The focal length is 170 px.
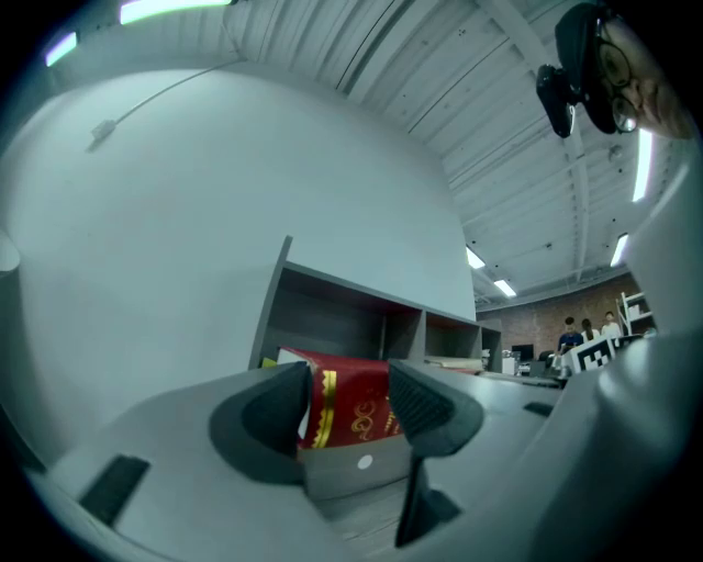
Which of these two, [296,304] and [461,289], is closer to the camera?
[296,304]

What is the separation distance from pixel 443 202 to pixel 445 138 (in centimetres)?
85.9

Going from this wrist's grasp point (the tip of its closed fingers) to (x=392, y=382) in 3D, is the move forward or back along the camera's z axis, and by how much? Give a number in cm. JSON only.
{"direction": "back", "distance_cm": 2.3}

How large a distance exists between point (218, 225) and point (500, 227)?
10.189 feet

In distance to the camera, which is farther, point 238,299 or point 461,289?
point 461,289

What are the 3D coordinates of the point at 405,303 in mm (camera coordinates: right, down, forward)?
(112, 46, 332)

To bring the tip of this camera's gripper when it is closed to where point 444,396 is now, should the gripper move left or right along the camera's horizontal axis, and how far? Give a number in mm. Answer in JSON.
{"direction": "right", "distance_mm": 25}

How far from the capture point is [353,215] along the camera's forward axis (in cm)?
52.5

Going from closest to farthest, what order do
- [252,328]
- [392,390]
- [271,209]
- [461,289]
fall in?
1. [392,390]
2. [252,328]
3. [271,209]
4. [461,289]

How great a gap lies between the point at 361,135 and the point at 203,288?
100.4 centimetres

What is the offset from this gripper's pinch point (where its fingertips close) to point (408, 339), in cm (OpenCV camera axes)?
(12.1, 8.1, 24.9)

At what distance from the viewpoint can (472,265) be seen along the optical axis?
2.287 m

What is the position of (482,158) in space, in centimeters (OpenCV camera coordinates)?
(131.3, -123.5, 117.3)

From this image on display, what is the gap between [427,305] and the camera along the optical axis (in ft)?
1.917

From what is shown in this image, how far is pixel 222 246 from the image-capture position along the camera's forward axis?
0.319m

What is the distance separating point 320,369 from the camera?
83 millimetres

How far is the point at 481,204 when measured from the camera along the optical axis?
5.555 ft

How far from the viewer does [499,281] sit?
2860 millimetres

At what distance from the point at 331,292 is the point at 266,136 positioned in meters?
0.621

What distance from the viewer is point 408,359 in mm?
337

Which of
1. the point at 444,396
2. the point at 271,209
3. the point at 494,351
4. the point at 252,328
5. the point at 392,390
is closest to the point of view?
the point at 444,396

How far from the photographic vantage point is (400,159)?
84.5 cm

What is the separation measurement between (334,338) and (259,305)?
0.185 m

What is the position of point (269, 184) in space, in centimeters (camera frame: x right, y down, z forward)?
(-23.7, -27.9, 41.1)

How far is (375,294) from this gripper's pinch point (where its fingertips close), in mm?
198

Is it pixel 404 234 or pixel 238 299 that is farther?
pixel 404 234

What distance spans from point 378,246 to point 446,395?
1.708ft
